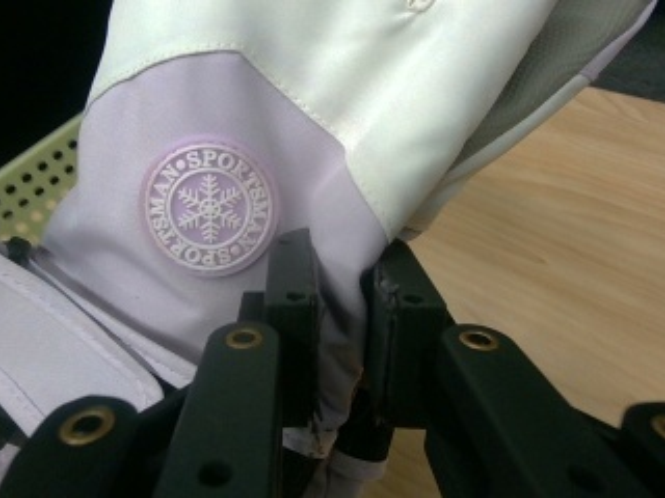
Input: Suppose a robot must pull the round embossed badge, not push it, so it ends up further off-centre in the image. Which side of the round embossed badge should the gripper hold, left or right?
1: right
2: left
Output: 2: left
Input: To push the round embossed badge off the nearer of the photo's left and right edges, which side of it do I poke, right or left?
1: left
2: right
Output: 2: right
